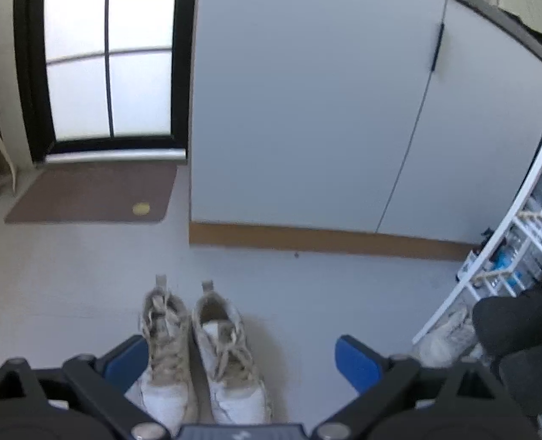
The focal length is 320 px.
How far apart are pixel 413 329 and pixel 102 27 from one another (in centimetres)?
130.3

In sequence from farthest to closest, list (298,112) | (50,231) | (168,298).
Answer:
1. (50,231)
2. (298,112)
3. (168,298)

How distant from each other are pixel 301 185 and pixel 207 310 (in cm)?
34.2

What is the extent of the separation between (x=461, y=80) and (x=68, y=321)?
1.008m

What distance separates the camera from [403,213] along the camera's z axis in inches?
30.72

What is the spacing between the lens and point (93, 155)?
1081 millimetres

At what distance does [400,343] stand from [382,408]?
67.3 centimetres

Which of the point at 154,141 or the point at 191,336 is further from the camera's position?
the point at 154,141

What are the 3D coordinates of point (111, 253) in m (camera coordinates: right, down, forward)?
(-0.402, 0.077, 0.725)

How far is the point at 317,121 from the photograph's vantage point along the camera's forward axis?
2.026 ft

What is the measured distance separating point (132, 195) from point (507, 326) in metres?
1.024

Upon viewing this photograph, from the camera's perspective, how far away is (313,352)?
23.23 inches

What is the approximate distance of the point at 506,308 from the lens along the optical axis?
0.399 meters

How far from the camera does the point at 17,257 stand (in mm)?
651

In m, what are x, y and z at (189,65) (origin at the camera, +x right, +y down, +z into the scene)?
(-0.260, -0.536, 0.959)

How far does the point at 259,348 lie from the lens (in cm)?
58.1

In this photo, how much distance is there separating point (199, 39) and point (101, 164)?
0.805 meters

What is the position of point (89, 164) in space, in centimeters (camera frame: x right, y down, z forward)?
(-70.3, -23.9, 108.3)

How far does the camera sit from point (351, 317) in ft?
2.239

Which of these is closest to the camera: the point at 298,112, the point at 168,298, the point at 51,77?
the point at 168,298

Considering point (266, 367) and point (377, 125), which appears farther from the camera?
point (377, 125)

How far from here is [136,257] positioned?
729 millimetres

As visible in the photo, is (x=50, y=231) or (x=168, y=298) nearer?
(x=168, y=298)
